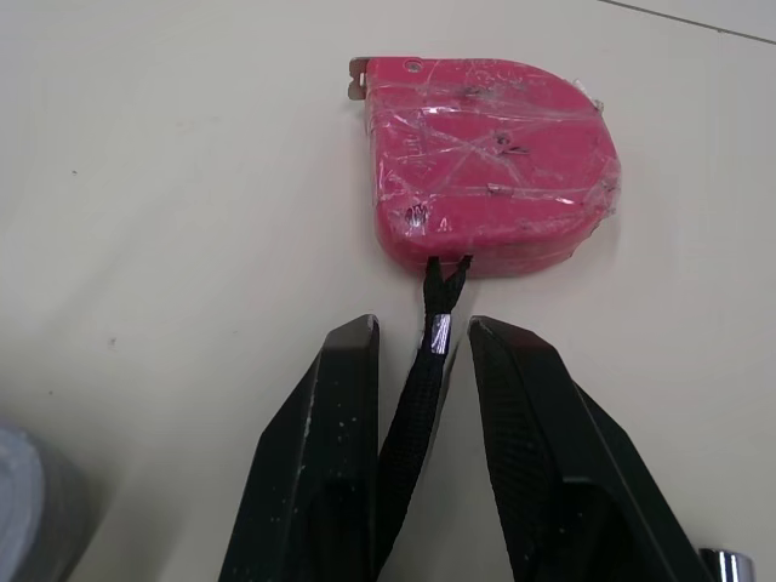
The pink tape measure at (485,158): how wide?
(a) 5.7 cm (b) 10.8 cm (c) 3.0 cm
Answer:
a
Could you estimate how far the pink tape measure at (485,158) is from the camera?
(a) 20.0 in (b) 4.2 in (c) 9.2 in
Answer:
b
